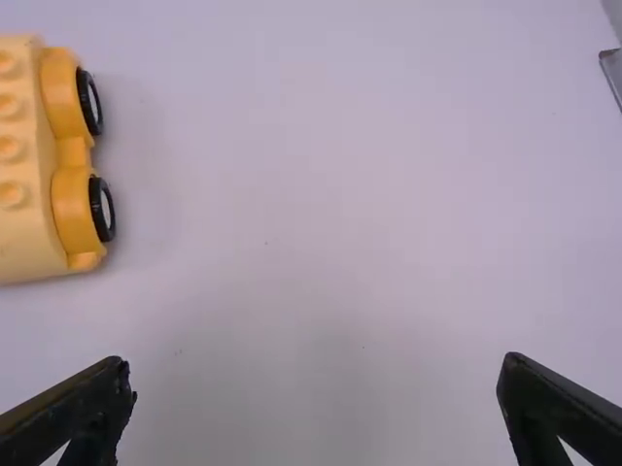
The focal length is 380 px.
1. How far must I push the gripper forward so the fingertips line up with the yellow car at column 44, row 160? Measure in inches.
Roughly 2.3 inches.
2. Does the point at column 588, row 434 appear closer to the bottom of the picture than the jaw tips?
Yes.
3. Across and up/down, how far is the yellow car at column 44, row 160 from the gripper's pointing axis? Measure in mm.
Left: 94 millimetres, then up: 39 millimetres.
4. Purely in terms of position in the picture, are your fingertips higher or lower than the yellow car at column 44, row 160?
Lower.
